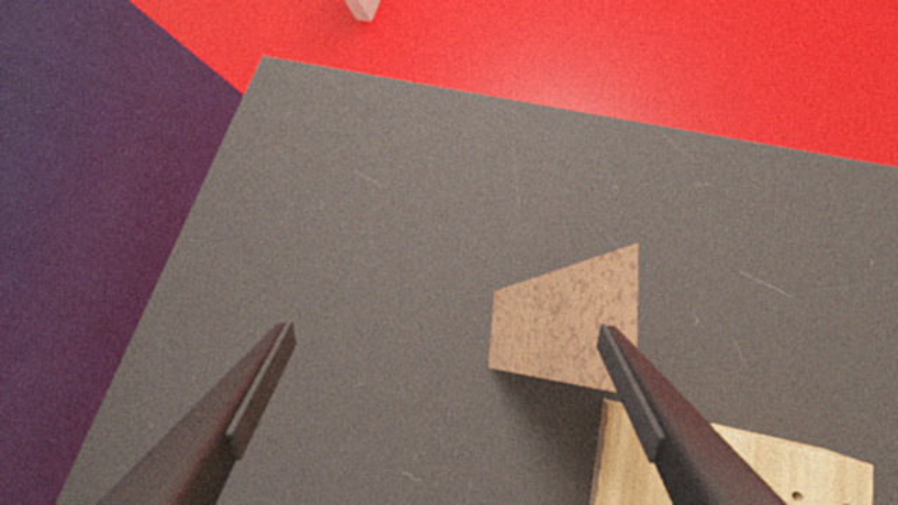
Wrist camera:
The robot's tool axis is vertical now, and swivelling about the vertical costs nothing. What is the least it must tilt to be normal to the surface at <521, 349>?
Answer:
62°
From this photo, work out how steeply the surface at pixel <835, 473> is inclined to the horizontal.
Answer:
0°
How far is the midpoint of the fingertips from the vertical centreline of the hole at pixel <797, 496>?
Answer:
5.1 in
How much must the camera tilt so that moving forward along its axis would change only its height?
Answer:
21°
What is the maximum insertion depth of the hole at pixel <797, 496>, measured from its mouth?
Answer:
0.3 in
